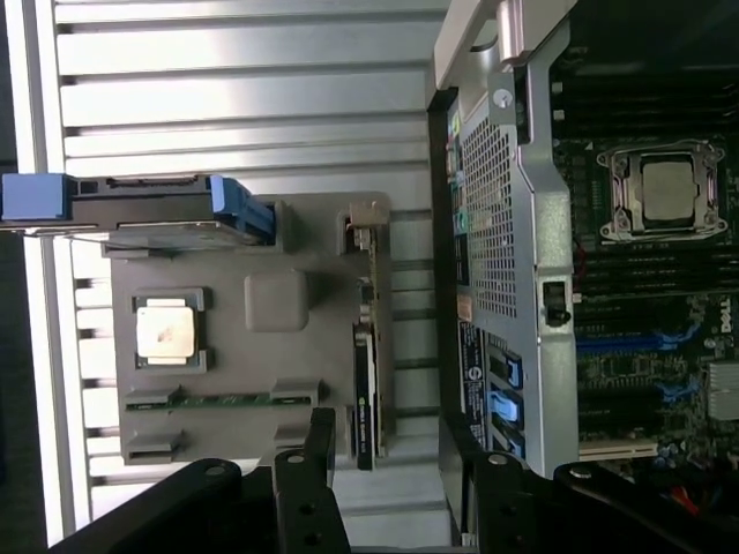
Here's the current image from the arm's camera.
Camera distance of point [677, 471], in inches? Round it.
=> 14 in
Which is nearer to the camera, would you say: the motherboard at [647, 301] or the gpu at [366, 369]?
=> the gpu
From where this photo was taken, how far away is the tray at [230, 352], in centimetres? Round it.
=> 36 cm
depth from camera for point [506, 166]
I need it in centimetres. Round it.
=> 23 cm
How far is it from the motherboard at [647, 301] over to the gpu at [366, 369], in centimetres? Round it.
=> 23 cm
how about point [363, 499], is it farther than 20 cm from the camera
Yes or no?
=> yes
